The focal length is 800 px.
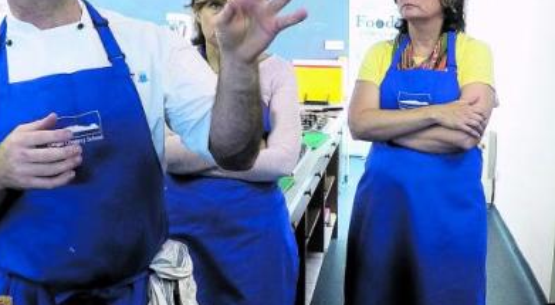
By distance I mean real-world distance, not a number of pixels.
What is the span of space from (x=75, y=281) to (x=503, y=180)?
5.98 metres

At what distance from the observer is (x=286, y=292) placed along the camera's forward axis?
8.80 ft

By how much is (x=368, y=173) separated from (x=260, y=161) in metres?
0.42

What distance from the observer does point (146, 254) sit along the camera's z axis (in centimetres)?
165

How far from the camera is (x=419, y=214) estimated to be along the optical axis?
265 cm

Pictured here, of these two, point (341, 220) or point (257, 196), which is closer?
point (257, 196)

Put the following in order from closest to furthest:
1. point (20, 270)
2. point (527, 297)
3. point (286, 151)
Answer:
point (20, 270)
point (286, 151)
point (527, 297)

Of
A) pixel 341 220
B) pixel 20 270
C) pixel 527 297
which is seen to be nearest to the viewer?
pixel 20 270

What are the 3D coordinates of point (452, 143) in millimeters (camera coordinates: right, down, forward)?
(532, -23, 2578)

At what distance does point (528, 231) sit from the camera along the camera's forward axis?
17.7 ft

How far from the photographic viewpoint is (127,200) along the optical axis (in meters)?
1.61

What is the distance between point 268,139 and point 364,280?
1.96 feet

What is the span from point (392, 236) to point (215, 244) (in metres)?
0.59

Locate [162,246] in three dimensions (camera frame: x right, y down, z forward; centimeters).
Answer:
(-25, 21, 172)

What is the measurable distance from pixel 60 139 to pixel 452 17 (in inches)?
67.7

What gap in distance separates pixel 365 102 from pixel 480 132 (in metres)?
0.37

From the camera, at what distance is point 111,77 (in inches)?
64.1

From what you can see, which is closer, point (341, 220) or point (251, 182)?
point (251, 182)

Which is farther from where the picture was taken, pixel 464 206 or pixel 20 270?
pixel 464 206

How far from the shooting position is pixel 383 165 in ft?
8.75

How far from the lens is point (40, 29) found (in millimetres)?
1670

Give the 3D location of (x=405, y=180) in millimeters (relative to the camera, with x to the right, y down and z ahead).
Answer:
(403, 94, 2643)

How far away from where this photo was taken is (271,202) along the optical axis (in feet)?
8.61
